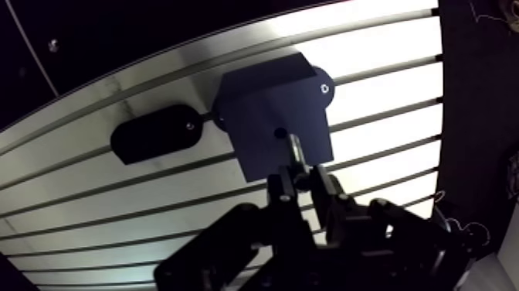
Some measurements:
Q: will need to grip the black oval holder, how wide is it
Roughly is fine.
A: about 0.05 meters
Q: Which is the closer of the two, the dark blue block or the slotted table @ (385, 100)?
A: the dark blue block
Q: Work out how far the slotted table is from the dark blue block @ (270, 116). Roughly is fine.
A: about 0.15 meters
